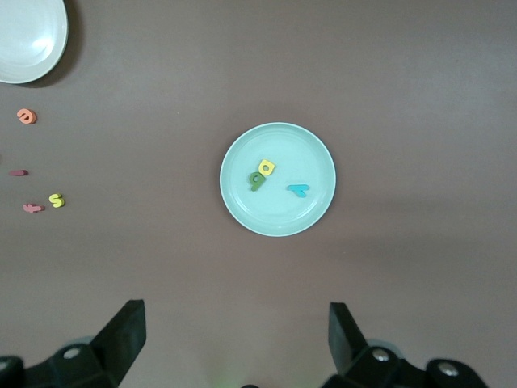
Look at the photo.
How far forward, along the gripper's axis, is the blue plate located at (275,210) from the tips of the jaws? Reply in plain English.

The blue plate is 40.9 centimeters ahead.

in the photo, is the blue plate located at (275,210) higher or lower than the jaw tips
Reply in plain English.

The blue plate located at (275,210) is higher in the photo.

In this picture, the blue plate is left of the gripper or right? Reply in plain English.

Pretty sure it's right.

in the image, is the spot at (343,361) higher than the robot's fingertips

No.

